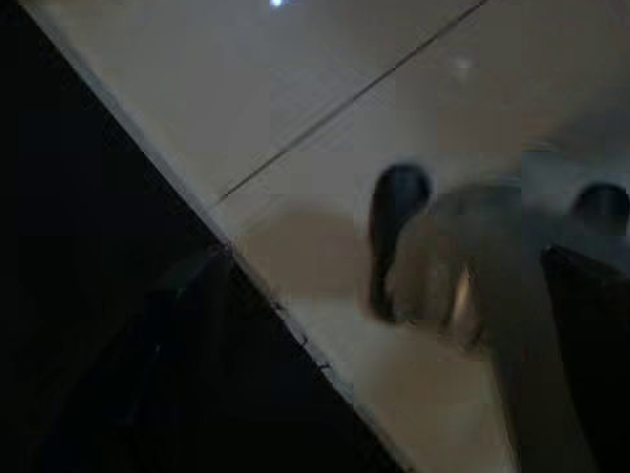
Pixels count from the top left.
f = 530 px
Give me the depth of pixel (50, 41). Use cm. Reply in plain English.

Roughly 57.3 cm.

i need the depth for pixel (309, 85)
Use cm. Reply in plain English.

Somewhere near 58.8 cm.

Compute the depth of pixel (537, 142) in camera coordinates. Use cm. Reply in plain English.

I'd say 59.1 cm.

Estimate the distance between the camera and pixel (477, 164). Use cm. Reply in plain English.

I'd estimate 60.3 cm.

From pixel (477, 164), how far is pixel (628, 194) (cm)? Reply in plain English.

Around 18.0 cm.

i need the depth for pixel (628, 194)
Use cm. Reply in plain English.

Somewhere near 58.8 cm.

Pixel (346, 62) to pixel (290, 165), how far (cm)? Reply in plain English.

Roughly 13.3 cm in a straight line.

what depth is pixel (290, 165) at
Use cm. Reply in plain English.

That's 60.9 cm.

